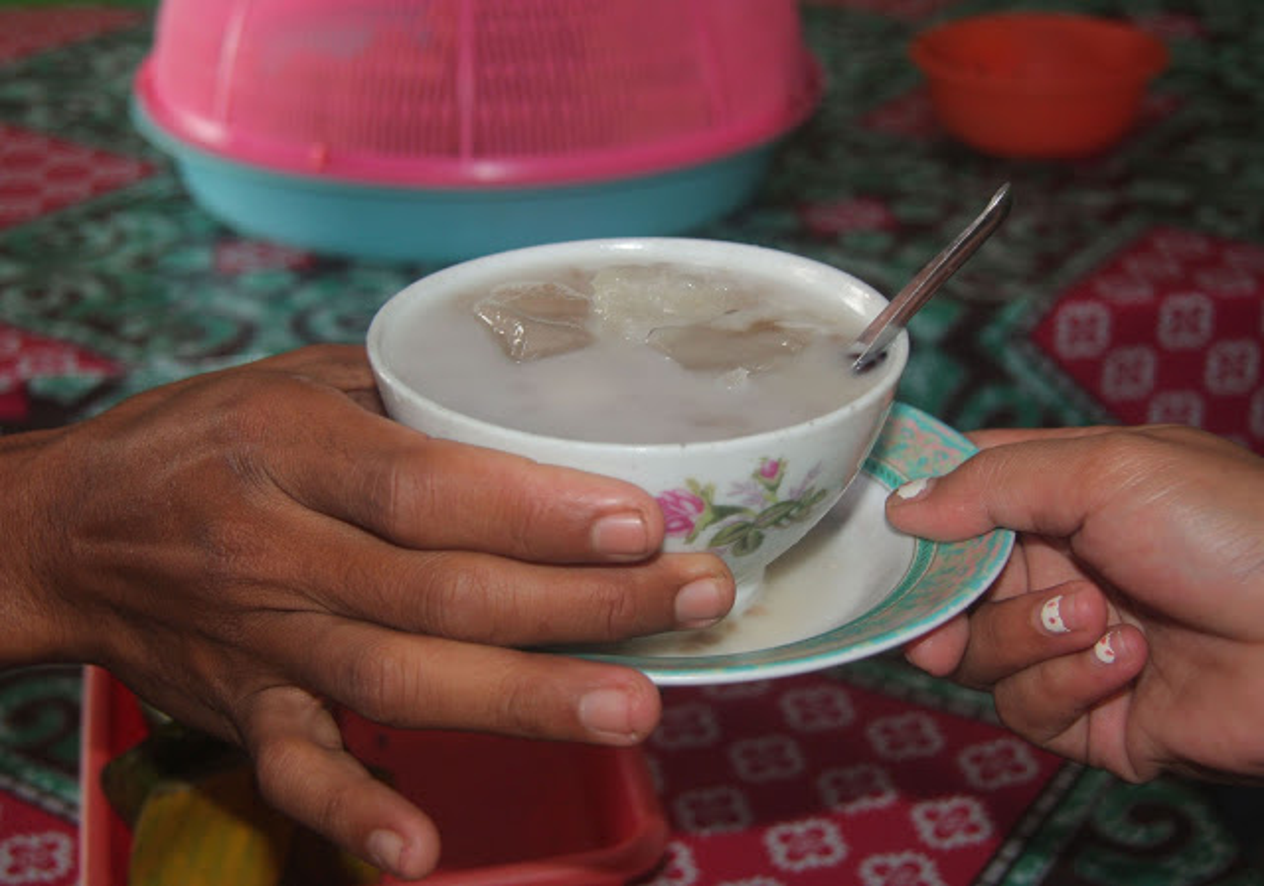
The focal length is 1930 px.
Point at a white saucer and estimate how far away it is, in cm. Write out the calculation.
Position in the image: (840, 579)
Opposite edges: (654, 681), (970, 452)
Size in the image = sqrt((970 - 654)^2 + (681 - 452)^2) = 390 px
True size: about 9.1 cm
Distance = focal length * true size / size in the image = 1930 * 9.1 / 390 = 45.0 cm
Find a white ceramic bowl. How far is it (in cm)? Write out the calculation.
Position in the image: (692, 464)
Opposite edges: (376, 318), (858, 468)
Size in the image = sqrt((858 - 376)^2 + (468 - 318)^2) = 505 px
True size: about 10.9 cm
Distance = focal length * true size / size in the image = 1930 * 10.9 / 505 = 41.7 cm
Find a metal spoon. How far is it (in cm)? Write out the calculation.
Position in the image: (925, 285)
Opposite edges: (852, 369), (1008, 184)
Size in the image = sqrt((1008 - 852)^2 + (369 - 184)^2) = 242 px
True size: about 5.5 cm
Distance = focal length * true size / size in the image = 1930 * 5.5 / 242 = 43.9 cm
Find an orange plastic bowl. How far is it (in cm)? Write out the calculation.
Position in the image: (1037, 81)
Opposite edges: (927, 79), (1162, 70)
Size in the image = sqrt((1162 - 927)^2 + (79 - 70)^2) = 235 px
True size: about 10.2 cm
Distance = focal length * true size / size in the image = 1930 * 10.2 / 235 = 83.8 cm
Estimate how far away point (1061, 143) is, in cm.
82.0
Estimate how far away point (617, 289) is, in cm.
46.0
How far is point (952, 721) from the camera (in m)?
0.571
